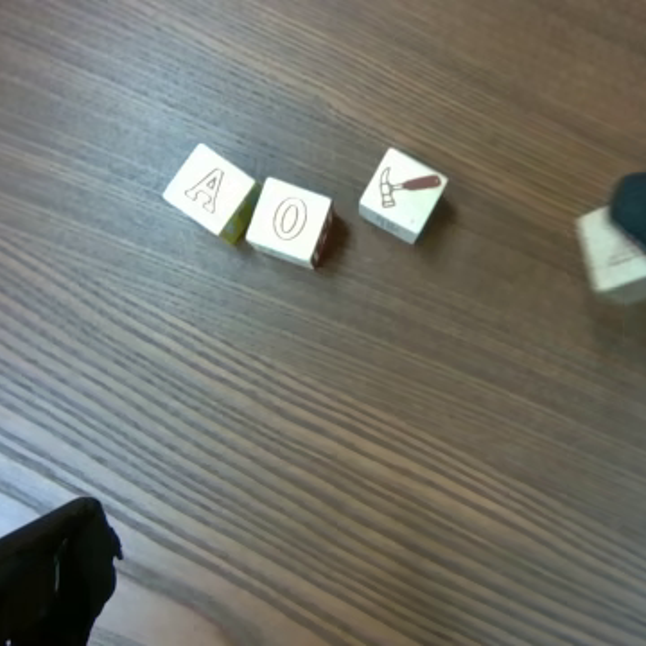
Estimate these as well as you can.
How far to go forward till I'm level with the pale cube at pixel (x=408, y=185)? I'd say 7.4 inches.
